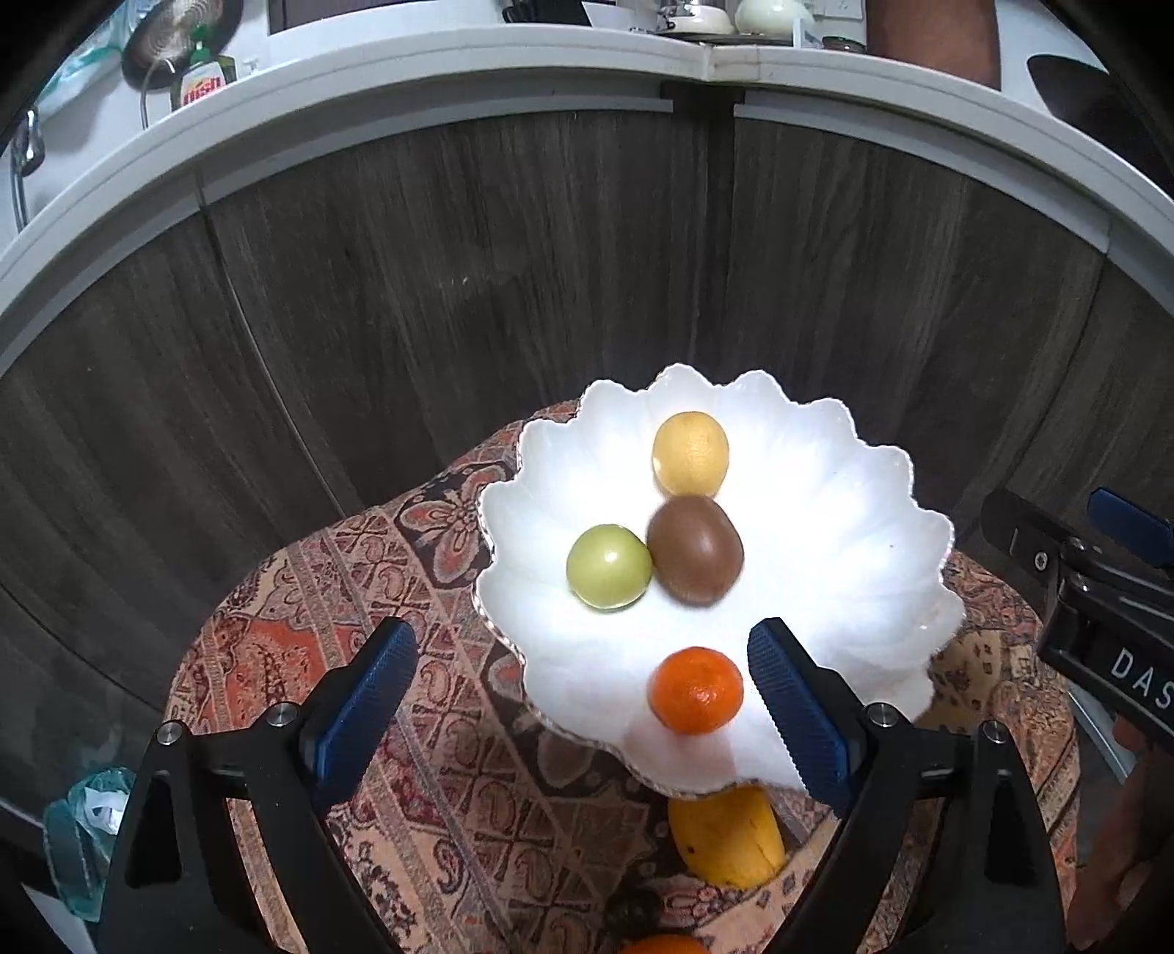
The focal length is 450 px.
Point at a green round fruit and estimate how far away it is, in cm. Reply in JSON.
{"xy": [609, 564], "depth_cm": 23.5}
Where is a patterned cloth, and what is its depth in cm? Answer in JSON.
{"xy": [483, 833], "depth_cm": 18.3}
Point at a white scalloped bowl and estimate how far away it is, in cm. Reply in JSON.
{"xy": [845, 558], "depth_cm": 26.7}
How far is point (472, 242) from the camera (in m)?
0.304
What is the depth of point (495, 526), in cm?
24.5
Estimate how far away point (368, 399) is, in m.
0.336
